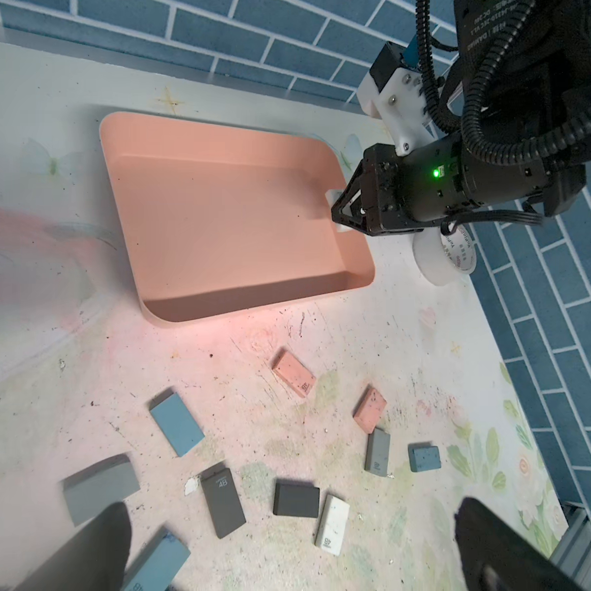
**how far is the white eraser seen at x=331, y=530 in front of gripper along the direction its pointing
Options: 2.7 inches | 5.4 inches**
5.4 inches

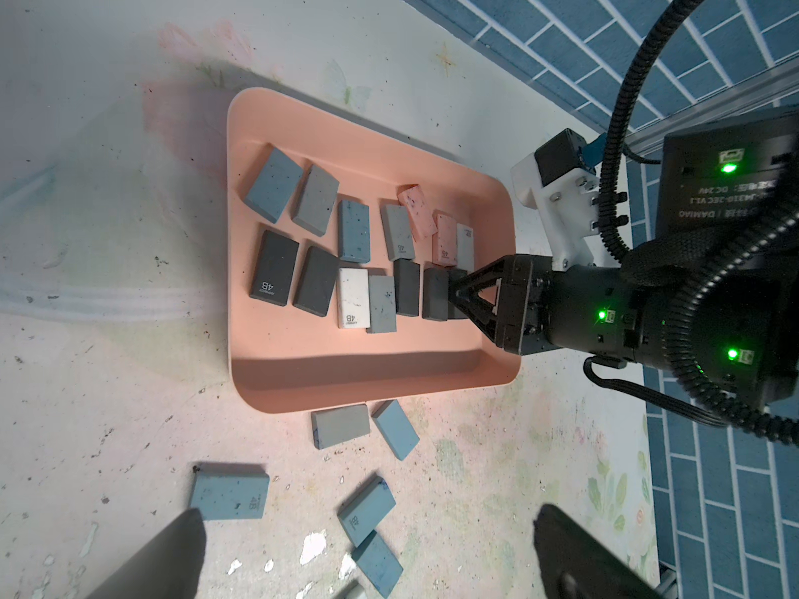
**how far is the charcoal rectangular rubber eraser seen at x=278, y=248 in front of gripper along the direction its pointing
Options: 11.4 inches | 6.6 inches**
6.6 inches

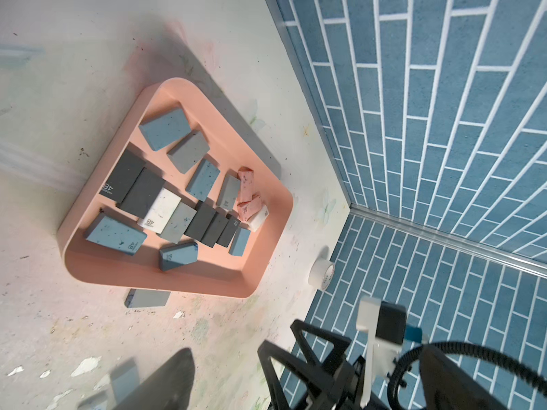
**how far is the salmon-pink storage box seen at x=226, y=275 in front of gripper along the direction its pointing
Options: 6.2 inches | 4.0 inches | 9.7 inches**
9.7 inches

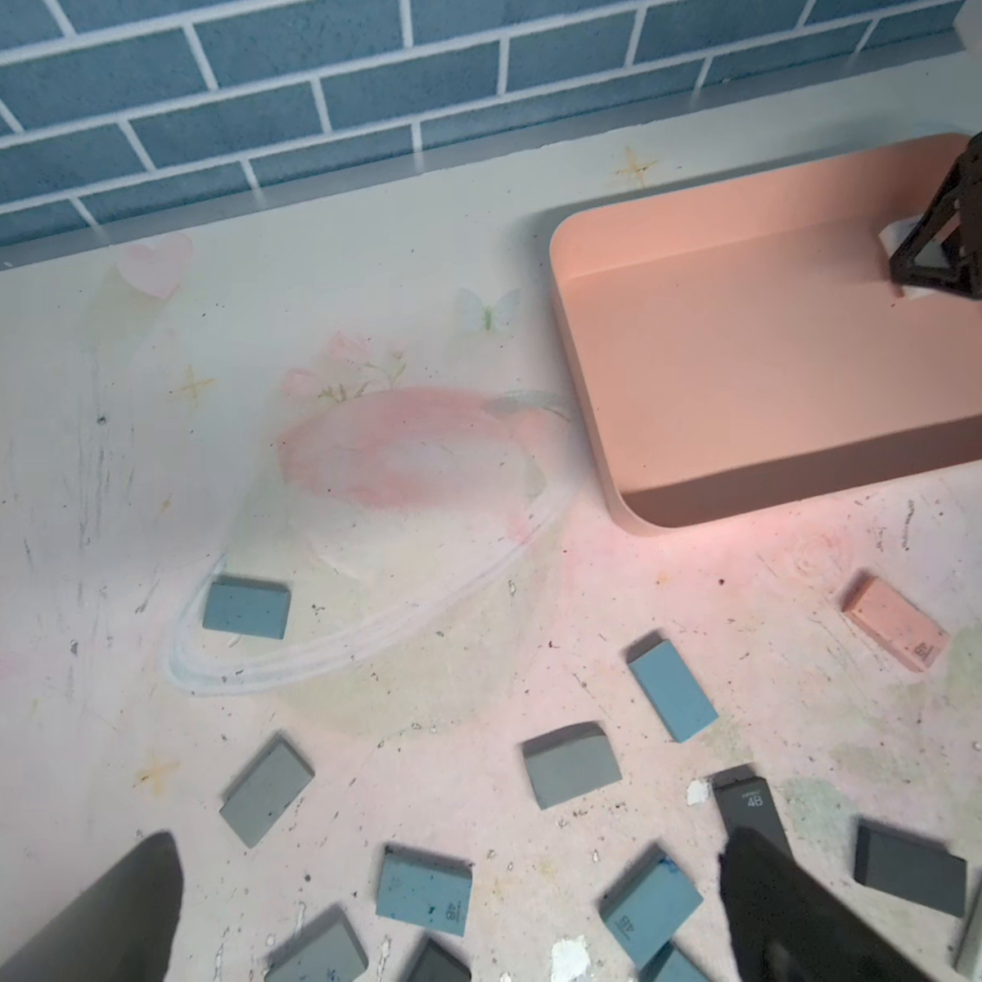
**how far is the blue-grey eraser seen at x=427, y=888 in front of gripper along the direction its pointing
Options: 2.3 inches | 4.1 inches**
4.1 inches

